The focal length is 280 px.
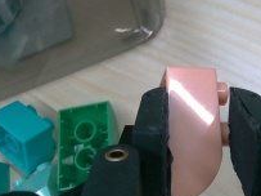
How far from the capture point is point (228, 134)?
0.097 m

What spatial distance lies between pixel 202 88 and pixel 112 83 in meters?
0.113

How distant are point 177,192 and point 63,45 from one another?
0.166 m

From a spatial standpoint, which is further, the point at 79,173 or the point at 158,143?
the point at 79,173

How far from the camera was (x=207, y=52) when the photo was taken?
0.195 m

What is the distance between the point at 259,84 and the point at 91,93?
116mm

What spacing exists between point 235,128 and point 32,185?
0.396 ft

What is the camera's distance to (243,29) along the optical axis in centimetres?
19.5

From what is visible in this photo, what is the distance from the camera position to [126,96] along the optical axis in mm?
198

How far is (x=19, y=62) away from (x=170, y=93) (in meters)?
0.165

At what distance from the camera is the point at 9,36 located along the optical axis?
0.243m

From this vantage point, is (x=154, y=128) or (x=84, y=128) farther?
(x=84, y=128)

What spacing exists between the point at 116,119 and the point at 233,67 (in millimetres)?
87

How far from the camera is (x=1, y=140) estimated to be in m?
0.192

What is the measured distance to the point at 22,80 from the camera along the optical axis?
22.1 centimetres

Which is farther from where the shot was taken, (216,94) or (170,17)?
(170,17)

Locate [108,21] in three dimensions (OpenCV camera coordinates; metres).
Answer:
(-0.016, -0.061, 0.225)

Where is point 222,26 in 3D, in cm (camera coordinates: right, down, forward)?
(6.9, -5.3, 20.0)

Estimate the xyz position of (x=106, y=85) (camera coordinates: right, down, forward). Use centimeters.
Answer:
(-1.7, -0.9, 20.6)

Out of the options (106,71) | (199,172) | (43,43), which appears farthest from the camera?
(43,43)

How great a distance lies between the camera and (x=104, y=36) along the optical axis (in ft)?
0.721

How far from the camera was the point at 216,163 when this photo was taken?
0.092 meters

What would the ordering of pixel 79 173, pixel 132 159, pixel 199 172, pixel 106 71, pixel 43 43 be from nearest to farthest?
1. pixel 132 159
2. pixel 199 172
3. pixel 79 173
4. pixel 106 71
5. pixel 43 43
